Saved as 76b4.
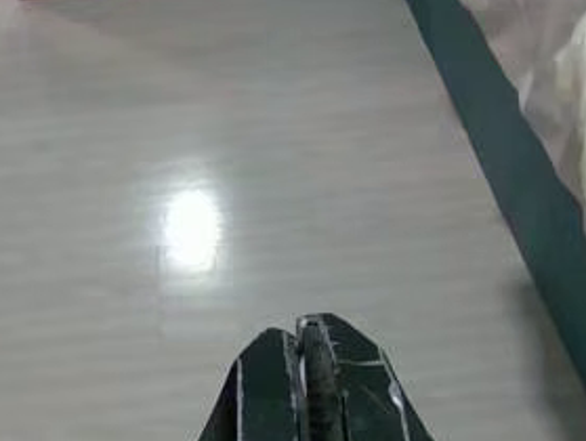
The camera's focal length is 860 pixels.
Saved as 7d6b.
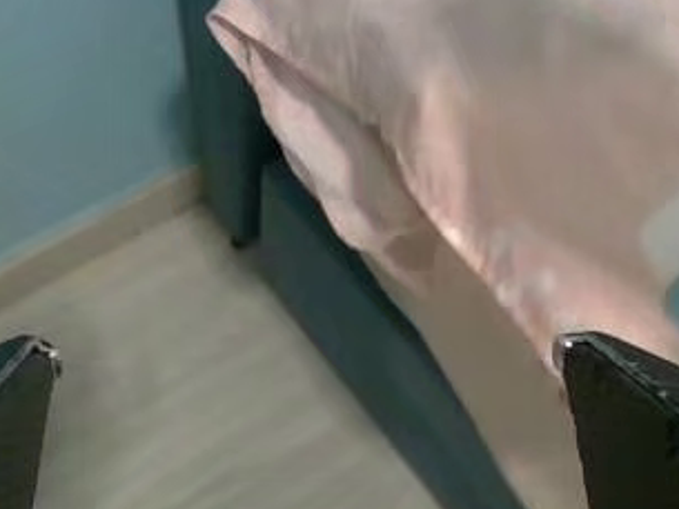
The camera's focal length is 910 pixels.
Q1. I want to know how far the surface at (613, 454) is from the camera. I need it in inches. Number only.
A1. 3.9

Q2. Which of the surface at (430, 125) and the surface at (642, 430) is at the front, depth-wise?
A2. surface at (642, 430)

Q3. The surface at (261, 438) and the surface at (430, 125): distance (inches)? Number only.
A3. 19.5

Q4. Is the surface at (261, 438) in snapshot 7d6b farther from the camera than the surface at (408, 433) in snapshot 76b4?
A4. Yes.

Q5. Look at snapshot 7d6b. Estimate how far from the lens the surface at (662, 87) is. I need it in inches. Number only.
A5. 17.4

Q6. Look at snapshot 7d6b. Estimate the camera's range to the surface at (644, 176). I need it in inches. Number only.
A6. 16.9

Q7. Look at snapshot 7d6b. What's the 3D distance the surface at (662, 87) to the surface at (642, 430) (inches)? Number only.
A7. 15.0

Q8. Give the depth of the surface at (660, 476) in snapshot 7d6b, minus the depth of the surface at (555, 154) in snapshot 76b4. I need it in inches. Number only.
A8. -33.7

